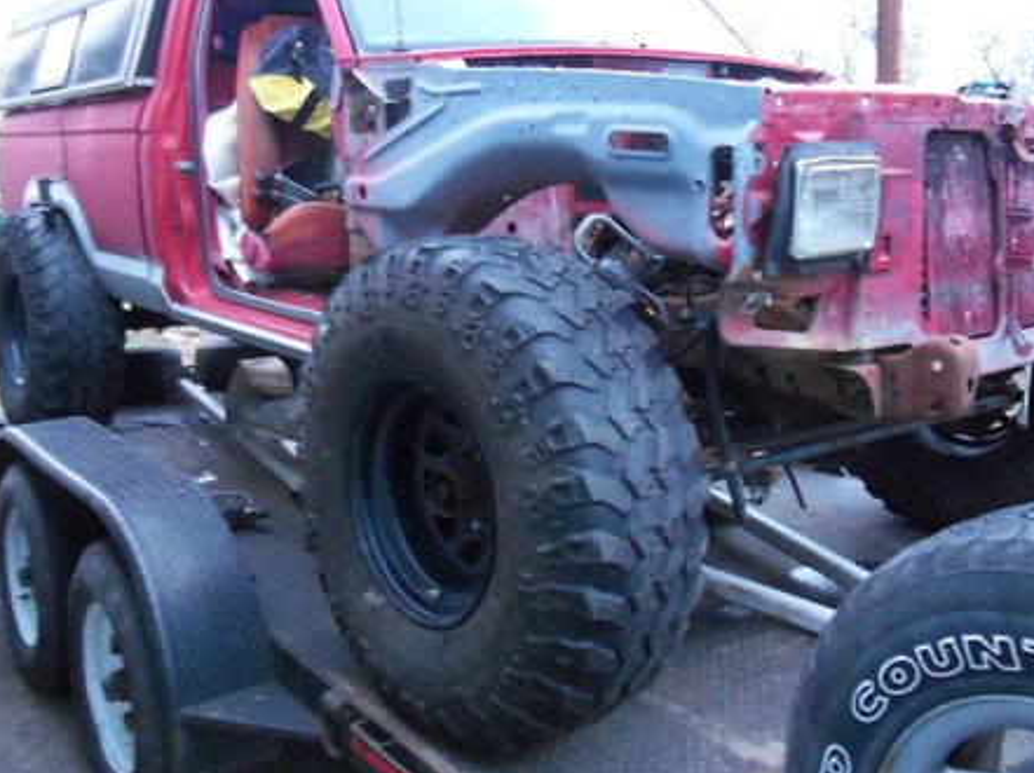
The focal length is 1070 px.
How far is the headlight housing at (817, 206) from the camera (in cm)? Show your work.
Opposite edges: (823, 141), (823, 268)
True size ≈ 19.0 cm
Size in the image = 268 − 141 = 127 px
Distance from the camera = focal length × true size / size in the image = 1070 × 19.0 / 127 = 160.1 cm
